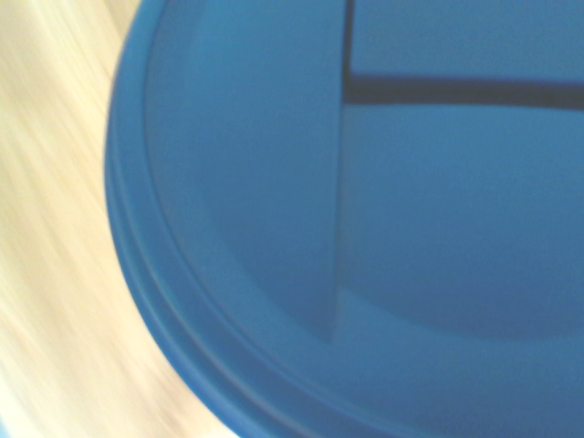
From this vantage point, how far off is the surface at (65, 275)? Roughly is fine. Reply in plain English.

Estimated at 0.44 m.

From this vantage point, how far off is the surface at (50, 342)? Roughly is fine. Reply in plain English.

Estimated at 0.44 m.

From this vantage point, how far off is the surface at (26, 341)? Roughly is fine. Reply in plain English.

Estimated at 0.44 m.

